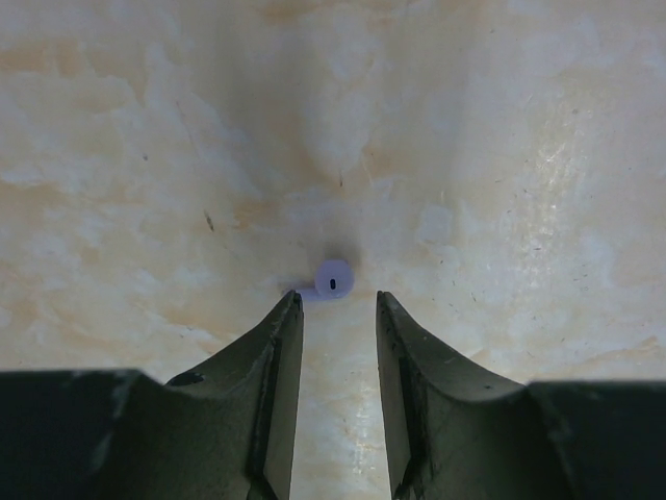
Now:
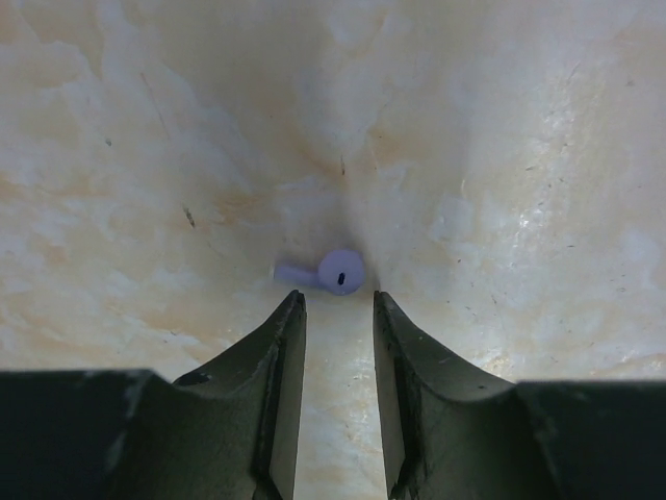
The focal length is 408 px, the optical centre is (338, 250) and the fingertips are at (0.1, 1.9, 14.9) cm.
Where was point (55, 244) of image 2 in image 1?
[92, 245]
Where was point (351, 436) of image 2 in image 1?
[348, 431]
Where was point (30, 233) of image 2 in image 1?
[71, 236]
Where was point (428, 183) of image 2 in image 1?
[413, 193]
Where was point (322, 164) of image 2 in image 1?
[323, 176]
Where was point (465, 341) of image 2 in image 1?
[451, 336]
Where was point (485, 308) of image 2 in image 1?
[466, 306]
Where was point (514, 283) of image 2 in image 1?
[490, 282]
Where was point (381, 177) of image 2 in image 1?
[373, 188]
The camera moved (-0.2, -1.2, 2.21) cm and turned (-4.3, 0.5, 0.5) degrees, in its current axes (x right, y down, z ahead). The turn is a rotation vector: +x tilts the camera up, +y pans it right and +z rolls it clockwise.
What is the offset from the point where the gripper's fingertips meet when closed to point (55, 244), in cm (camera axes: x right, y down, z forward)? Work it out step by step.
In image 1: (92, 245)
Lens distortion: small
Without the rotation = (92, 245) rotated by (4.3, -0.5, -0.5) degrees = (86, 216)
Disparity in x = 86 - 55 = 31 px
Pixels from centre = 86 - 338 = -252 px
Depth = (focal length * move right - pixels from centre * move ahead) / disparity = (408 * (-0.2) - (-252) * 2.21) / 31 = (-81.6 - (-556.92)) / 31 = 475.32 / 31 = 15.3 cm
Right of the camera = (x - centre x) * depth / focal length = (55 - 338) * 15.3 / 408 = -10.6 cm
Down from the camera = (y - centre y) * depth / focal length = (244 - 250) * 15.3 / 408 = -0.2 cm
From the fingertips = (right, down, depth) - fingertips = (-10.6, -0.2, 15.3) - (0.1, 1.9, 14.9) = (-10.7, -2.1, 0.4) cm
Is that point where the fingertips would close? no
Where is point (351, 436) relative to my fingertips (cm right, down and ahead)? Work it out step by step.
In image 1: (348, 431)
Lens distortion: small
Without the rotation = (348, 431) rotated by (4.3, -0.5, -0.5) degrees = (346, 395)
Disparity in y = 395 - 436 = -41 px
Pixels from centre = 395 - 250 = 145 px
Depth = (focal length * move down - pixels from centre * move ahead) / disparity = (408 * (-1.2) - 145 * 2.21) / (-41) = (-489.6 - 320.45) / (-41) = -810.05 / (-41) = 19.8 cm
Right of the camera = (x - centre x) * depth / focal length = (351 - 338) * 19.8 / 408 = 0.6 cm
Down from the camera = (y - centre y) * depth / focal length = (436 - 250) * 19.8 / 408 = 9.0 cm
From the fingertips = (right, down, depth) - fingertips = (0.6, 9.0, 19.8) - (0.1, 1.9, 14.9) = (0.5, 7.1, 4.9) cm
Is that point where the fingertips would close? no
